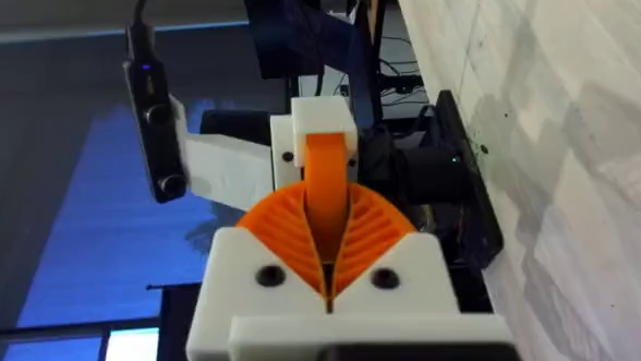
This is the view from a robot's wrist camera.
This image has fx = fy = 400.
Can you tell how far point (x=367, y=161) is from the camera? Use feet. Leave out the unit.
1.1
depth of point (x=384, y=81)
Use feet. Leave out the unit.
3.6
Need depth of point (x=557, y=335) from the camera. Use feet. Leave out the unit.
1.0
Of point (x=9, y=97) and point (x=37, y=224), which has the smaller depth?
point (x=37, y=224)
How far off is point (x=62, y=283) from whoever took this picture? Use feet. Leave out the unit.
8.5
